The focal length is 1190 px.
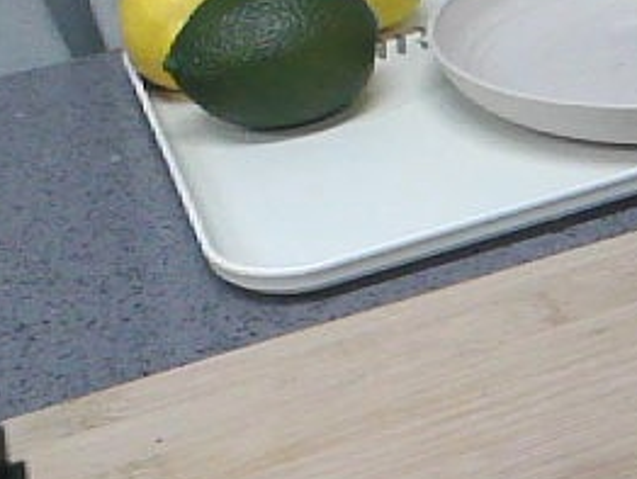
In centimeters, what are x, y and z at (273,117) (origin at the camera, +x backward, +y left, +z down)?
(-48.7, 1.8, -5.0)

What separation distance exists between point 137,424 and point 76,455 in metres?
0.018

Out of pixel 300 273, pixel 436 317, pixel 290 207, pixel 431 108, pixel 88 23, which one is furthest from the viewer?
pixel 88 23

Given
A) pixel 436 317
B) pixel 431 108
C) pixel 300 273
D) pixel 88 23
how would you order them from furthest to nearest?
pixel 88 23 > pixel 431 108 > pixel 300 273 > pixel 436 317

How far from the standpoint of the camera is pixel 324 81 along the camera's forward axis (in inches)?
18.89

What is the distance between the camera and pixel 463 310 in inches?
13.79

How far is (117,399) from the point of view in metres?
0.339

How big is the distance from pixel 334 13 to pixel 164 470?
0.227 m

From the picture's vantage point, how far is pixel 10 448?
0.329 m

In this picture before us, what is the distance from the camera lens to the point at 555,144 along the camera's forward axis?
0.459 m

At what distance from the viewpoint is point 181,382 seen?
13.43 inches

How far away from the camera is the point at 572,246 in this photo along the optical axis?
395 millimetres

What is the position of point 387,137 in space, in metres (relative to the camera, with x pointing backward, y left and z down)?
(-0.487, -0.028, -0.042)

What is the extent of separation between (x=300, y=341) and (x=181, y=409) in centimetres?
4.1

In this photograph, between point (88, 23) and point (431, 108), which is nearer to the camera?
point (431, 108)

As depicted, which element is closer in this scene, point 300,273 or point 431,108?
point 300,273

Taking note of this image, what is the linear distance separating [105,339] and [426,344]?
0.115 m

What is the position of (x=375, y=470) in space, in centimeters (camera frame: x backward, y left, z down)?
(-29.7, -1.4, 5.8)

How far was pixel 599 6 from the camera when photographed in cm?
57.2

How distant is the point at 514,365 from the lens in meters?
0.324

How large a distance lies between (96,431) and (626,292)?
0.508 ft
